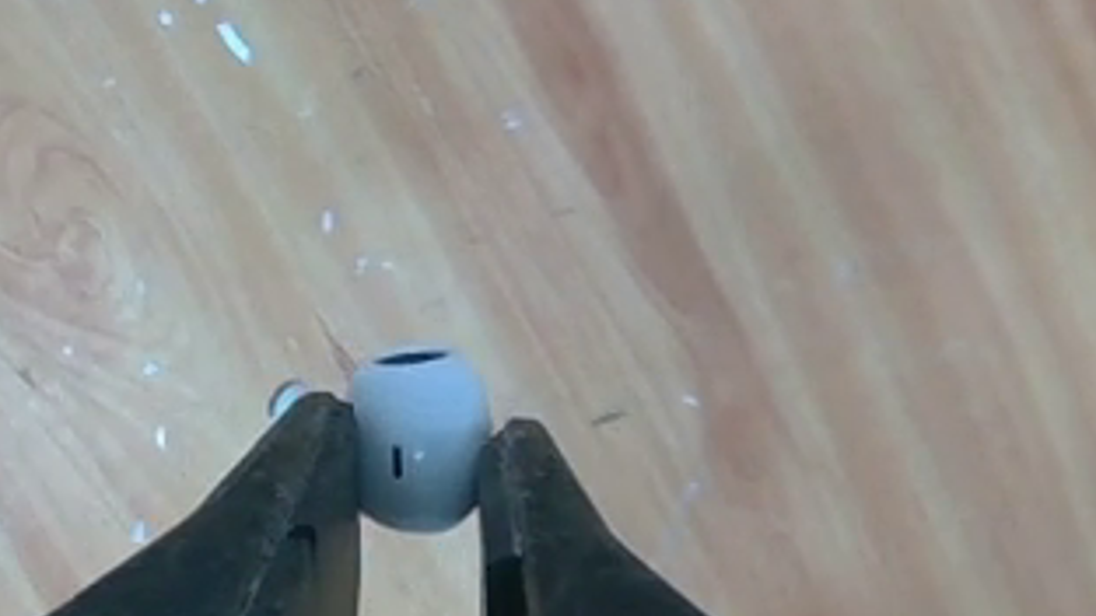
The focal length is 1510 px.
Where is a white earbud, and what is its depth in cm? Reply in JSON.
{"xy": [414, 386], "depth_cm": 14.7}
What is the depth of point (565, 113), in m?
0.292
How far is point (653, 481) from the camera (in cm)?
31.2
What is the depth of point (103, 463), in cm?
29.9
